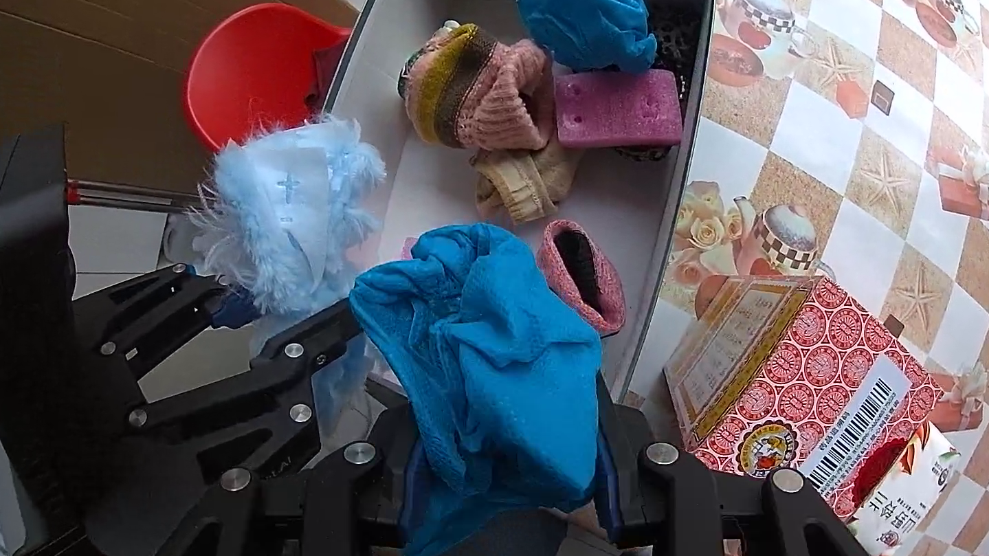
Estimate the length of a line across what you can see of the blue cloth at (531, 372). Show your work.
Physical size ~ 4.2 cm
Edge pixels: (409, 399), (600, 358)
Size in the image = sqrt((600 - 409)**2 + (399 - 358)**2) = 195 px
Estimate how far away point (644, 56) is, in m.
0.18
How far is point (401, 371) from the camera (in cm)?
8.6
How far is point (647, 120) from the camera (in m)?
0.21
